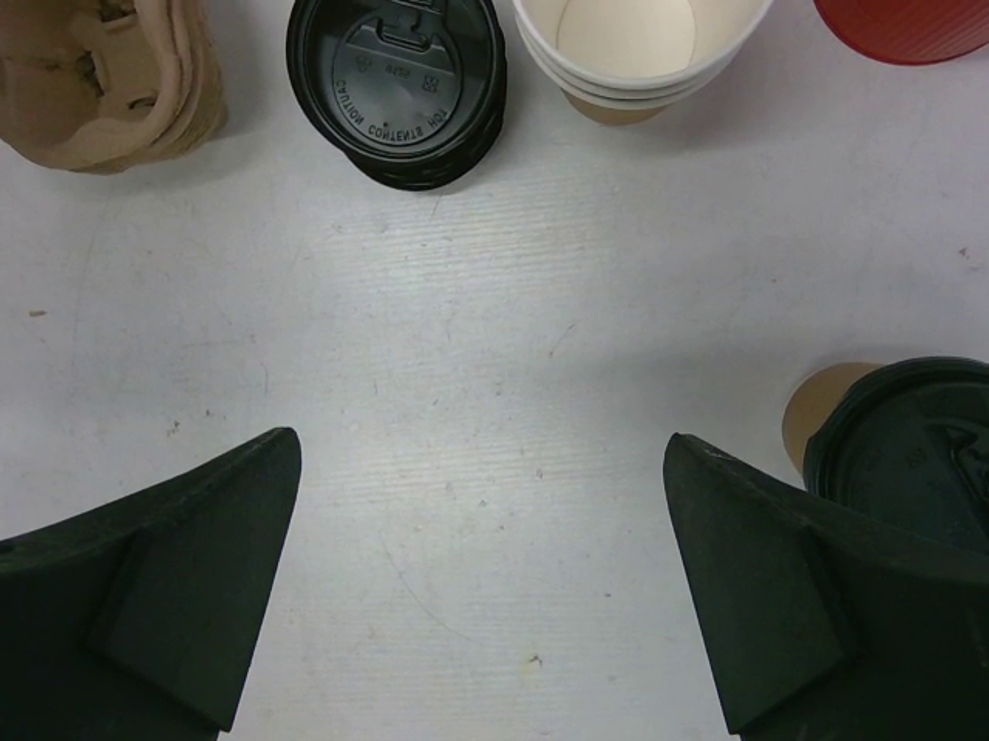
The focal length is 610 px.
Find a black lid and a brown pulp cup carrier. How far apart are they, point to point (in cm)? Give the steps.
Black lid: pixel (399, 81), depth ~ 26.9 cm
Brown pulp cup carrier: pixel (112, 85), depth ~ 31.8 cm
Gap in the image plane ~ 16.1 cm
Depth gap = 31.8 - 26.9 = 4.9 cm
Distance = sqrt(gap in the image plane**2 + depth gap**2) = sqrt(16.1**2 + 4.9**2) = 16.8 cm
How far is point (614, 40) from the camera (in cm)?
27.0
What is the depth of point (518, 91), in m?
0.31
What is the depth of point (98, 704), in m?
0.07
